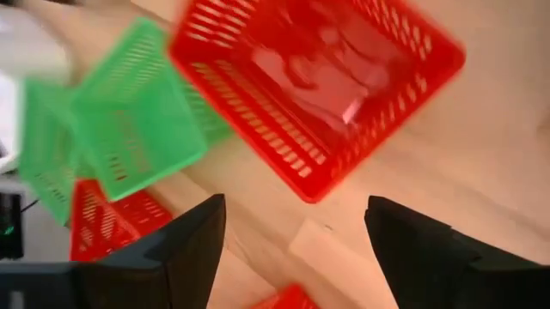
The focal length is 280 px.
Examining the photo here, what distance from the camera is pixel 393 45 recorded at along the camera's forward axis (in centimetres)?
17.3

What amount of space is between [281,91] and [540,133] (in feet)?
0.525

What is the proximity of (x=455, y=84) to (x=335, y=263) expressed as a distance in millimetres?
162

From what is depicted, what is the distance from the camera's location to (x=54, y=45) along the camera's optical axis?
339 mm

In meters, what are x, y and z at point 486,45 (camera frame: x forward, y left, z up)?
(0.152, -0.118, 0.062)

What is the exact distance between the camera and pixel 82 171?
32.5 centimetres

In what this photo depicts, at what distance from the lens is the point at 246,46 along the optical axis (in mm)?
220

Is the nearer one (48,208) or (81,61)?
(81,61)

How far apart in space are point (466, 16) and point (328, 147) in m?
0.112

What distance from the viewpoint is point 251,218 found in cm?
26.8

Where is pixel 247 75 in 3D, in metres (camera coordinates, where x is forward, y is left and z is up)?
(0.226, 0.020, 0.067)

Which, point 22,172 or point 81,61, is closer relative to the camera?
point 81,61

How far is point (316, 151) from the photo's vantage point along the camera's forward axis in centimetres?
20.6

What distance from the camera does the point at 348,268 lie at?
23.1 cm

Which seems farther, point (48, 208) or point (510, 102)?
point (48, 208)

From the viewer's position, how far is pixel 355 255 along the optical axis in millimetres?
225

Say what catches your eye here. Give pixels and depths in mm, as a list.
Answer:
- red basket [318, 81]: 202 mm

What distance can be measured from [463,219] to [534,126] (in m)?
0.067
